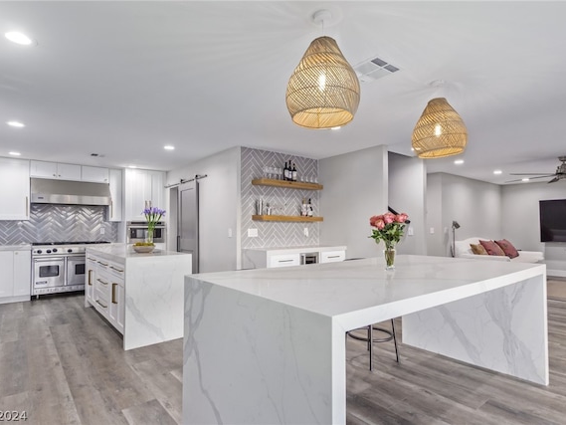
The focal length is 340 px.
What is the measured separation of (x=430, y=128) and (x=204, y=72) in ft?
5.39

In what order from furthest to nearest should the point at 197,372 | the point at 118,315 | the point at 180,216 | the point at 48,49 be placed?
the point at 180,216 → the point at 118,315 → the point at 48,49 → the point at 197,372

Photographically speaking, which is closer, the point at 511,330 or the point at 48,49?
the point at 48,49

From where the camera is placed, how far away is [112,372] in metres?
2.73

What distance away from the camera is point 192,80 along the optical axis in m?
2.60

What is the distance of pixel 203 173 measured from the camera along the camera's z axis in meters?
5.55

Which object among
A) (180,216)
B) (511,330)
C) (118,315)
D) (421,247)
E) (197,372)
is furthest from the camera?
(180,216)

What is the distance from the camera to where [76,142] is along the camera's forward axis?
4.46 metres

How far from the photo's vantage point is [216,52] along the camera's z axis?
220 cm

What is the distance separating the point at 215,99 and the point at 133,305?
2085mm

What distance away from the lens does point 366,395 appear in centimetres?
238

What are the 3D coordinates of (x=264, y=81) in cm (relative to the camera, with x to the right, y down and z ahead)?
(-14, -101, 262)

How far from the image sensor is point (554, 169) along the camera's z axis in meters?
6.70

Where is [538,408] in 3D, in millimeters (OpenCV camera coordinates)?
(1658, 1271, 2218)

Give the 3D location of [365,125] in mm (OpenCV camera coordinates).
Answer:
(918, -962, 3805)

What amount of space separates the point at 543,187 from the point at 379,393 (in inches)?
338

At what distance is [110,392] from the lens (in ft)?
7.89

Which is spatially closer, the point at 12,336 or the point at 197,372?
the point at 197,372

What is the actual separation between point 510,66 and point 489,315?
1.92 meters

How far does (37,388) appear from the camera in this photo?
2.47m

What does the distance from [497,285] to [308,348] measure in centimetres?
139

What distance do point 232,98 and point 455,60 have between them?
1.73m
